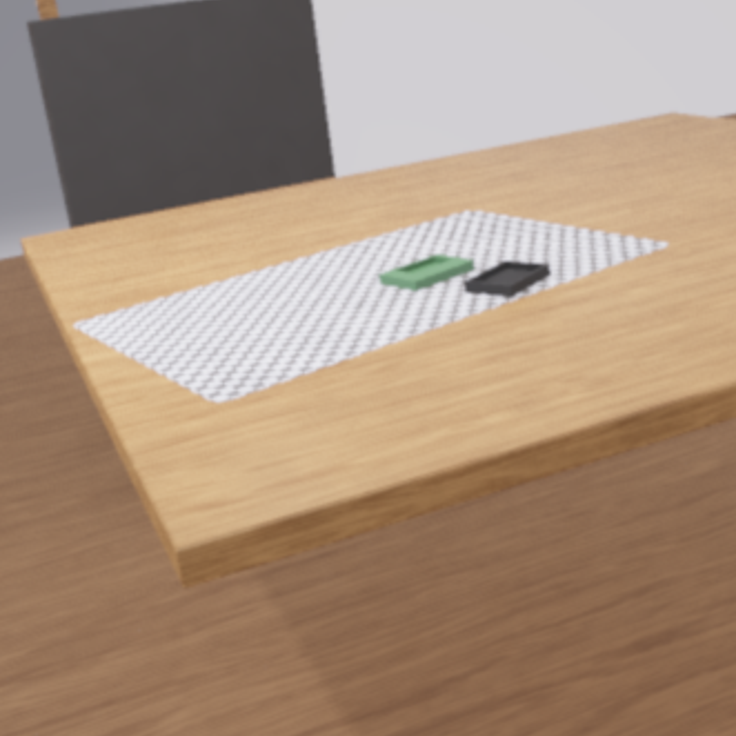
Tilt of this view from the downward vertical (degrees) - 70°
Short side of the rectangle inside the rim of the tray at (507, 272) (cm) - 5 cm
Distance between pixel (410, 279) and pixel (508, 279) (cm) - 10 cm
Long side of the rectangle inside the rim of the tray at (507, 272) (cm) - 7 cm
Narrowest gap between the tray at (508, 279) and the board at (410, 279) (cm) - 4 cm
